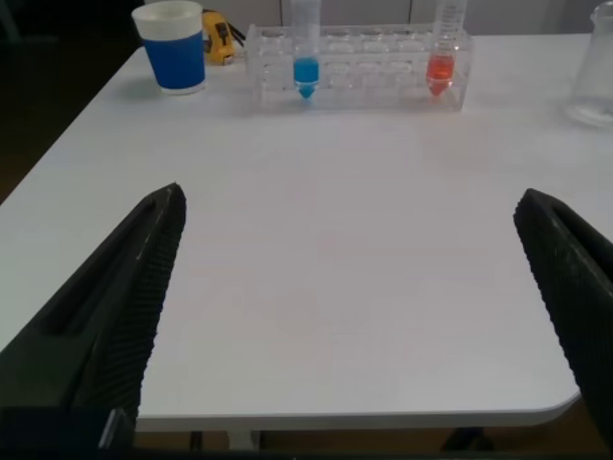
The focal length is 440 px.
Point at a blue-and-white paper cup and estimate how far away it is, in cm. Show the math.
Location: (170, 23)
Edges: (167, 2), (169, 93)
Apparent size = sqrt((169 - 167)^2 + (93 - 2)^2) = 91 px
Actual size ≈ 10.6 cm
Depth = focal length * actual size / apparent size = 440 * 10.6 / 91 = 51.3 cm
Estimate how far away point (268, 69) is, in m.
0.470
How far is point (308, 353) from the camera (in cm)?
25.5
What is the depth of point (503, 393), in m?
0.233
